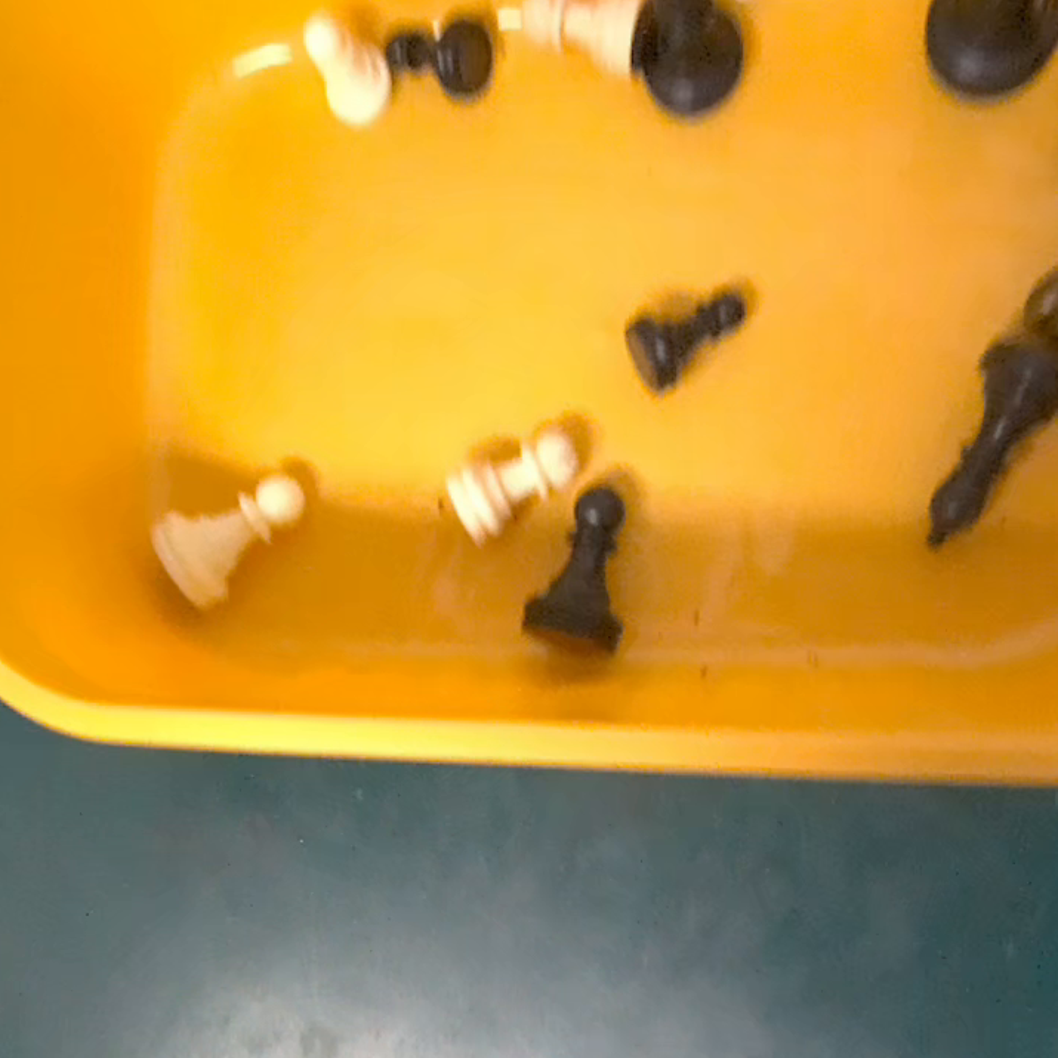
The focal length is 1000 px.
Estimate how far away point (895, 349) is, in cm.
20.7
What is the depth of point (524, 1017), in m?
0.227
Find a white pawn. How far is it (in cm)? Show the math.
Location: (196, 546)
Opposite edges: (172, 579), (277, 473)
Size in pixels = sqrt((277 - 172)^2 + (579 - 473)^2) = 149 px
Physical size: about 3.3 cm
Depth = focal length * physical size / size in pixels = 1000 * 3.3 / 149 = 22.1 cm
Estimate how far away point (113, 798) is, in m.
0.255
